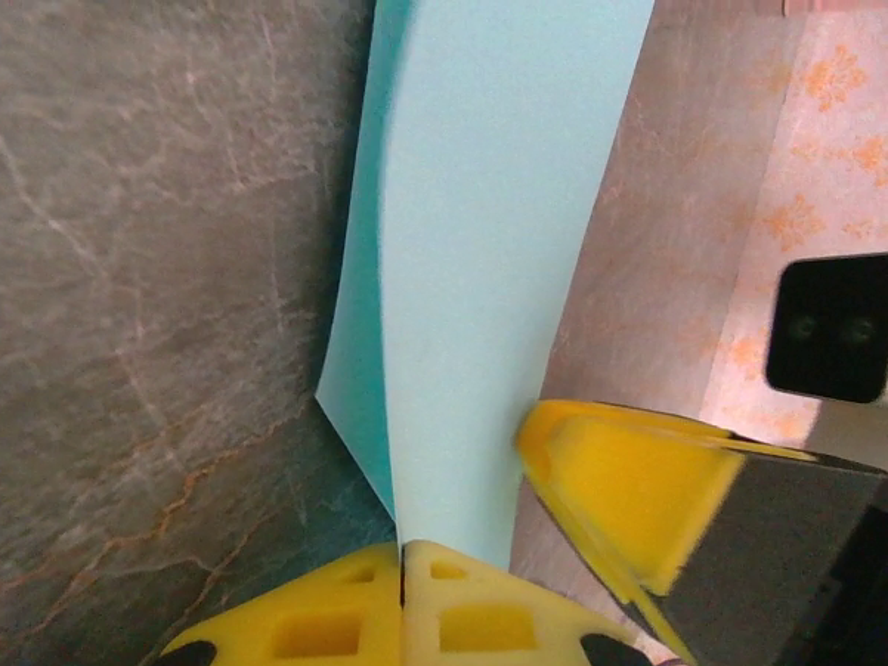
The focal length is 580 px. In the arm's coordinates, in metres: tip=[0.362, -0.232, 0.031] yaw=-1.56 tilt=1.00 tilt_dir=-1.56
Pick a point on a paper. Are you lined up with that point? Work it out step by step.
Paper: at (506, 99)
Spot straight below the gripper: (337, 533)
Error right in the picture ≈ 0.051 m
Error up in the picture ≈ 0.067 m
Picture right, in the arm's axes = (cos(yaw), sin(yaw)) = (cos(-1.56), sin(-1.56)) = (0.011, -1.000)
Picture up, in the arm's axes = (-sin(yaw), cos(yaw)) = (1.000, 0.011)
Move = error right · picture right + error up · picture up = 0.051 · (0.011, -1.000) + 0.067 · (1.000, 0.011) = (0.068, -0.050) m
Goal = tip + move = (0.362, -0.232) + (0.068, -0.050) = (0.430, -0.282) m
Length of the move = √(0.068² + (-0.050)²) = 0.084 m
Lined up (within 0.02 m)? 0.084 ≥ 0.02, so no
